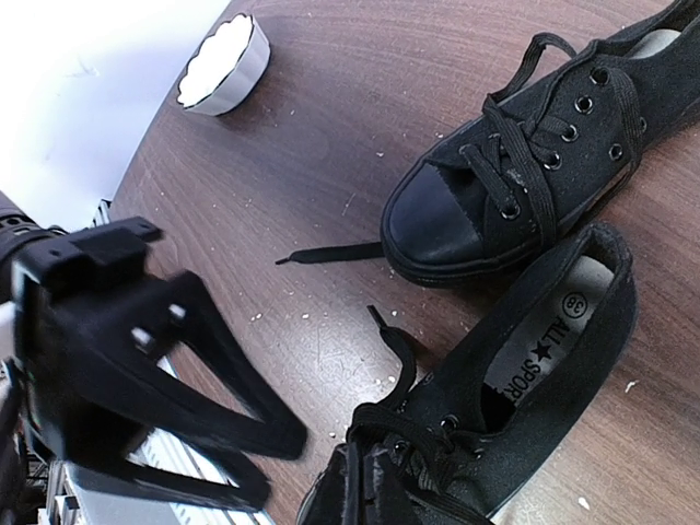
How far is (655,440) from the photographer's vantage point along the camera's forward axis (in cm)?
13.3

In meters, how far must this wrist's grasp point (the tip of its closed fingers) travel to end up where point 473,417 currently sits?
0.062

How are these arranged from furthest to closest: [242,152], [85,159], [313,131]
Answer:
[85,159] > [242,152] > [313,131]

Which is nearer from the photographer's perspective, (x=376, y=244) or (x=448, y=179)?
(x=448, y=179)

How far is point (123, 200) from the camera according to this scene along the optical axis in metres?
0.541

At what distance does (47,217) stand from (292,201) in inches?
23.95

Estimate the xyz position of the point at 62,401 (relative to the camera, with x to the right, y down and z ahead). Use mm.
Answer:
(-93, 45, 87)

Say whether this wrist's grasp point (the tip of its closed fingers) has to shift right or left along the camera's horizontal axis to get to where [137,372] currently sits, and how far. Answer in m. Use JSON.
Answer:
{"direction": "left", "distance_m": 0.062}

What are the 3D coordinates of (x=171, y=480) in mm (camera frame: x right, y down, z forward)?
(-68, 82, 109)

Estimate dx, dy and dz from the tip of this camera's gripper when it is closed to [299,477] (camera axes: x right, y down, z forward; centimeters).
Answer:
(-4.4, 10.8, 15.1)

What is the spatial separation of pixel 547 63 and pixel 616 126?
10.3 cm

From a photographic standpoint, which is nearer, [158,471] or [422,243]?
[158,471]

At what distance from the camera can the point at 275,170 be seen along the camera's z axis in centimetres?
32.9

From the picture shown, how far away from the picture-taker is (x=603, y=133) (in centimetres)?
14.2

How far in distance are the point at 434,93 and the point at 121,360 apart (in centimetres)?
25.8

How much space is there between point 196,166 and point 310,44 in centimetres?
19.7

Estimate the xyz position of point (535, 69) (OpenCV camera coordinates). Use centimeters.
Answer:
(12.5, -13.2, 21.4)

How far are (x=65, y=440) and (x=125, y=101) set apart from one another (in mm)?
647

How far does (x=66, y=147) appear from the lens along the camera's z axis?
0.512 meters

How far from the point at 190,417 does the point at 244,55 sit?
37.0 centimetres

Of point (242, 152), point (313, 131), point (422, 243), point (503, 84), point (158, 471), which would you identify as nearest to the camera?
point (158, 471)

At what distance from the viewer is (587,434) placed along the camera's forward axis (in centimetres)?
15.5

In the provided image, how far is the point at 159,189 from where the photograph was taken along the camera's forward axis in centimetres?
46.1

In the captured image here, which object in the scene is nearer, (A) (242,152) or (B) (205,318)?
(B) (205,318)

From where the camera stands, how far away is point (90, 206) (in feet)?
1.987

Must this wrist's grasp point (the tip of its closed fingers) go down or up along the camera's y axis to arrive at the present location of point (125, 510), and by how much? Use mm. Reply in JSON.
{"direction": "down", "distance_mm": 295}

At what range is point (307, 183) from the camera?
0.302 meters
